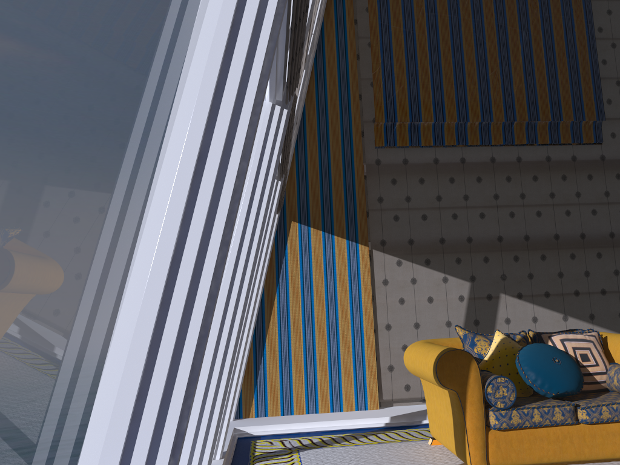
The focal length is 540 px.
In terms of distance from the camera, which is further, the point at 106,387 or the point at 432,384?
the point at 432,384

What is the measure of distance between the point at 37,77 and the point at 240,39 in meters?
23.7

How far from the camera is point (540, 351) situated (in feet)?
12.5

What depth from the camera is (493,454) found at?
11.6ft

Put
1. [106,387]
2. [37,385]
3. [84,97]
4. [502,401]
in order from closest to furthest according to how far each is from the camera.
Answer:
1. [106,387]
2. [502,401]
3. [37,385]
4. [84,97]

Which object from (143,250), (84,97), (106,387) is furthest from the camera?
(84,97)

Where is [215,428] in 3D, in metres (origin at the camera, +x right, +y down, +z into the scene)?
(-0.49, 0.88, 2.49)

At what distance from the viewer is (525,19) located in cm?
619

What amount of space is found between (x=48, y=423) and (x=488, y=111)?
1837 cm

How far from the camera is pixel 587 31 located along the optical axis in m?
6.24

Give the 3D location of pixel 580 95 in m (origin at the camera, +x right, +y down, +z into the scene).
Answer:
(2.95, -1.62, 6.12)

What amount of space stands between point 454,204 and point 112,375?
13.4 feet

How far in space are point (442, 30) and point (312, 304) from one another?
3.40m

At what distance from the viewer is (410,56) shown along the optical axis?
599cm

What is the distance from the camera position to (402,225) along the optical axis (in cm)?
587

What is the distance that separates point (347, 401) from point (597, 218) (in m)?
3.49

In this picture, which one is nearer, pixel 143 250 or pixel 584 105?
pixel 143 250

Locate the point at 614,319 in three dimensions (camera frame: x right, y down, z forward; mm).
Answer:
(3243, 899, 5950)

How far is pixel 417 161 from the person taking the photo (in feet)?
19.6

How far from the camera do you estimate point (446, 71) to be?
19.7 feet

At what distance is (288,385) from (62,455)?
16144 mm

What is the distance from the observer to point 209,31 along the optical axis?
344cm

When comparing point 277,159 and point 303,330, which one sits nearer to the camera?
point 277,159
